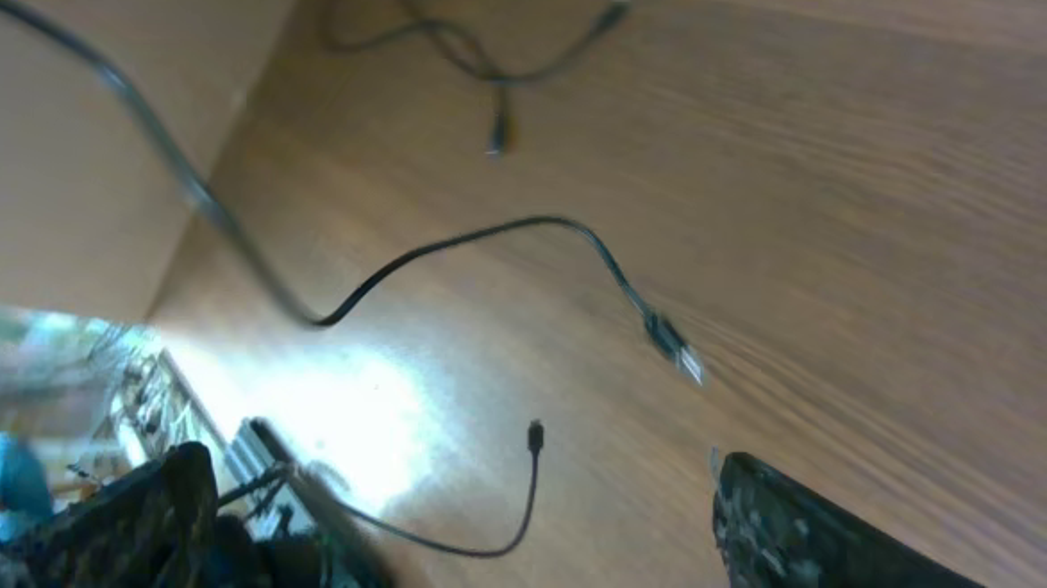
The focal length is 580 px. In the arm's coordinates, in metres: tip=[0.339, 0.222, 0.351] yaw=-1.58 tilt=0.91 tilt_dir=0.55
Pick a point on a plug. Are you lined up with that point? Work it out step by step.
Plug: at (663, 335)
Going straight down, the gripper lands at: (782, 459)
Error right in the image ≈ -0.069 m
Error up in the image ≈ 0.089 m
Image right, in the arm's axes = (cos(yaw), sin(yaw)) = (cos(-1.58), sin(-1.58)) = (-0.009, -1.000)
Image up, in the arm's axes = (-sin(yaw), cos(yaw)) = (1.000, -0.009)
Move = error right · image right + error up · image up = -0.069 · (-0.009, -1.000) + 0.089 · (1.000, -0.009) = (0.090, 0.068) m
New position = tip + move = (0.339, 0.222) + (0.090, 0.068) = (0.429, 0.290) m
Length of the move = √(0.090² + 0.068²) = 0.113 m
Lined up (within 0.02 m)? 0.113 ≥ 0.02, so no
